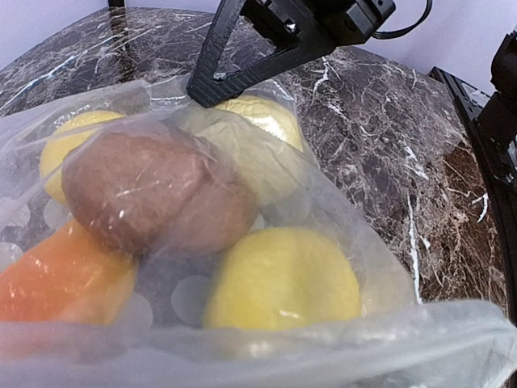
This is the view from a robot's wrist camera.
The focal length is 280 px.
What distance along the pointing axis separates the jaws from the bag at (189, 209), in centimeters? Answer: 3.0
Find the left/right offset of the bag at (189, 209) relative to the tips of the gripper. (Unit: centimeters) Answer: left 2.6
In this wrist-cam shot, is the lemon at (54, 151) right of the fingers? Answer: nope
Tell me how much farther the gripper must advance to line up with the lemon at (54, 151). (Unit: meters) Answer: 0.063
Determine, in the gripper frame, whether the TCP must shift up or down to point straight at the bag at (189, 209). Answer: up
